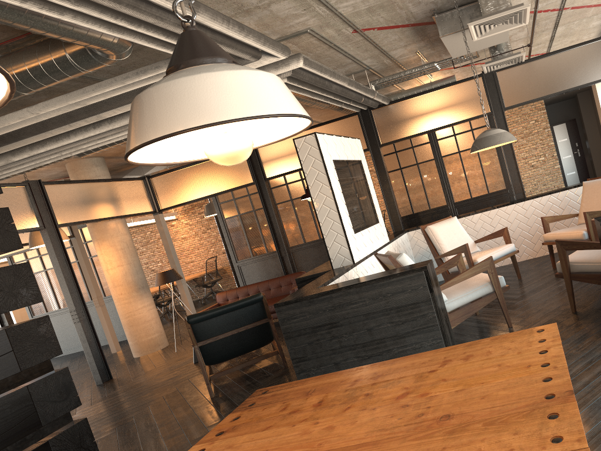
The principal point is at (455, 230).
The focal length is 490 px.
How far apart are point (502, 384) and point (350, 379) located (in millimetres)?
613

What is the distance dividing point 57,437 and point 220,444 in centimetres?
275

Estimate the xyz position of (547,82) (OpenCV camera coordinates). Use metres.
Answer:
(1.34, -2.16, 7.14)

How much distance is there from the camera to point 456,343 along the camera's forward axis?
417 centimetres

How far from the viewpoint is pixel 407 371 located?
5.28 ft

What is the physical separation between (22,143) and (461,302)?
14.0 feet

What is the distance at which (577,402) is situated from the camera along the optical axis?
267 cm

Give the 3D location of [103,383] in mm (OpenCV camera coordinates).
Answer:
(-4617, 2006, 6417)

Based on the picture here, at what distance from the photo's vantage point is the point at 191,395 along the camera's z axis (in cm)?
479

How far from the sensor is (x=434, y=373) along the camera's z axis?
153cm

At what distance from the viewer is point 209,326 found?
4.61 metres

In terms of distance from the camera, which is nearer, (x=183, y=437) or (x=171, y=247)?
(x=183, y=437)

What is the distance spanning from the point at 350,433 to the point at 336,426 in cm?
9

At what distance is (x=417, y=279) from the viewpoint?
3.41 m

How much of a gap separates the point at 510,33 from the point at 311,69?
3375mm

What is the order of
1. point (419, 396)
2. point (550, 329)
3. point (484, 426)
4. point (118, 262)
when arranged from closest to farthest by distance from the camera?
1. point (484, 426)
2. point (419, 396)
3. point (550, 329)
4. point (118, 262)

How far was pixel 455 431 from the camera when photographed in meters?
1.14

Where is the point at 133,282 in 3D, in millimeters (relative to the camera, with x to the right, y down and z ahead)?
(-4957, 806, 7525)

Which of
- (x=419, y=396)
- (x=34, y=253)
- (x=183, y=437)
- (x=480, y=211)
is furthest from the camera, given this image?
(x=34, y=253)

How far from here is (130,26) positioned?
2.87m

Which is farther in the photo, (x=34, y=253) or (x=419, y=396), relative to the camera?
(x=34, y=253)

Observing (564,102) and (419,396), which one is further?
(564,102)

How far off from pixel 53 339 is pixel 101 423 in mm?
1822
